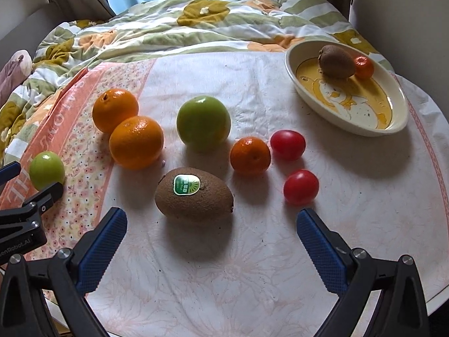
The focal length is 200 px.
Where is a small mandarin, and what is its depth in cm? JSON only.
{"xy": [250, 155], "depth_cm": 17.0}
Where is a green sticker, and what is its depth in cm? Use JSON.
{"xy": [186, 184], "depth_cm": 15.3}
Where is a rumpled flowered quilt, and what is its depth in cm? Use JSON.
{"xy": [177, 22], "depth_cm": 78.1}
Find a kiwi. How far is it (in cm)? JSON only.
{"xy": [335, 61], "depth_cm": 22.1}
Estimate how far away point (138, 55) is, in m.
0.699
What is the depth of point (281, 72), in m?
0.268
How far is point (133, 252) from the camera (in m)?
0.162
